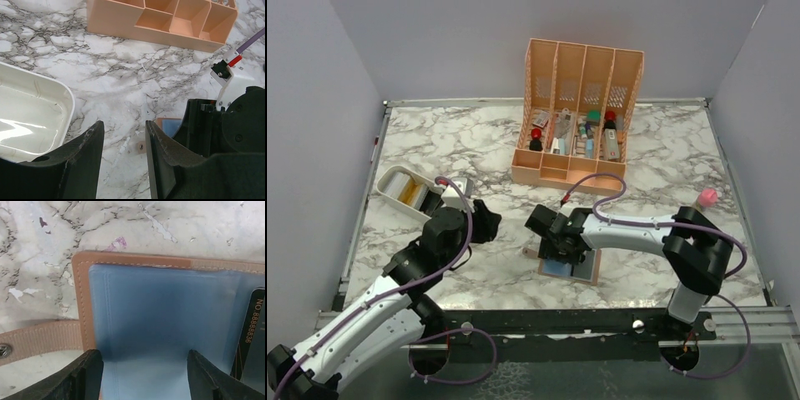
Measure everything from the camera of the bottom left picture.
How far in front of the tool tip does the card holder at column 161, row 310 sit along the gripper's axis, ignoring sideways offset? Roughly is fine. Reply in plain English. Looks like 1 cm.
Compute the lateral displacement of the card holder at column 161, row 310 from the center of the fingertips. Roughly is fine. Reply in plain English. Roughly 1 cm right for the card holder at column 161, row 310.
